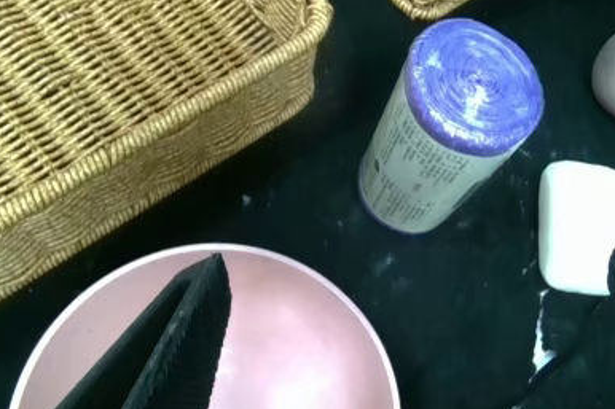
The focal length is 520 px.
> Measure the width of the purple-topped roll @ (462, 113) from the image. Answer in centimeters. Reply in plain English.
The purple-topped roll @ (462, 113) has a width of 6.0 cm.
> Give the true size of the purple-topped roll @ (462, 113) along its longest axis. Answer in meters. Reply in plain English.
The estimate for the length of the purple-topped roll @ (462, 113) is 0.117 m.
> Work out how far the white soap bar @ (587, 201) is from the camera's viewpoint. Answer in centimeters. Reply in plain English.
Seen from the camera, the white soap bar @ (587, 201) lies at a depth of 33.1 cm.
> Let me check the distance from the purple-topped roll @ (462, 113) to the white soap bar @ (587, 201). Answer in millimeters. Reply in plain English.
Measured point to point, the purple-topped roll @ (462, 113) and the white soap bar @ (587, 201) are 154 mm apart.
